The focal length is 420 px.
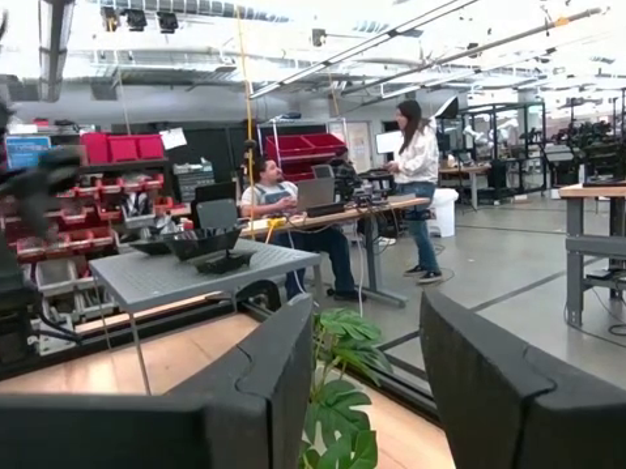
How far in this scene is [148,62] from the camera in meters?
4.28

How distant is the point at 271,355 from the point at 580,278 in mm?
2815

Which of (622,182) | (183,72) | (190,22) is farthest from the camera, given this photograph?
(183,72)

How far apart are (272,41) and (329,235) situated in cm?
233.0

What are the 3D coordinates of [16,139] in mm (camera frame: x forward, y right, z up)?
(1769, -1232, 396)

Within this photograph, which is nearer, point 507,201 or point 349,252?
point 349,252

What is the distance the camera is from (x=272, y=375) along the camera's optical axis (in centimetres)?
6.4

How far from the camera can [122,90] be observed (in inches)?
171.70

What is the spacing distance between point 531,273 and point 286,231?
2.08 meters

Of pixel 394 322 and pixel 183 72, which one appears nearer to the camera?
pixel 394 322

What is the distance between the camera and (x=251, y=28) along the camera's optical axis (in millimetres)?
4072

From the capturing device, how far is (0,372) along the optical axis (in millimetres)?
614

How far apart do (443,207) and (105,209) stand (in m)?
3.67

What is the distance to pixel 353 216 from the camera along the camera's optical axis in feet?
9.19

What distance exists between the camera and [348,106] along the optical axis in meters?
4.97

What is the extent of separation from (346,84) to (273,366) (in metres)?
5.17

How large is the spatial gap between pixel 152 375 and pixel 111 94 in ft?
14.86

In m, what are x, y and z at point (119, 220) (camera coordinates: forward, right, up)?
(2.059, -0.933, 0.069)

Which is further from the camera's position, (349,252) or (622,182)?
(349,252)

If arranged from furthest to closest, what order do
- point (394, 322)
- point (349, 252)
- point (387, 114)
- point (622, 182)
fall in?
1. point (387, 114)
2. point (349, 252)
3. point (394, 322)
4. point (622, 182)

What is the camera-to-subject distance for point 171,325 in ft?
2.44

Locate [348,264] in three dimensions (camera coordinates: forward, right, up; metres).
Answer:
(3.300, 0.274, -0.234)

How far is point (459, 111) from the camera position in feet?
16.88
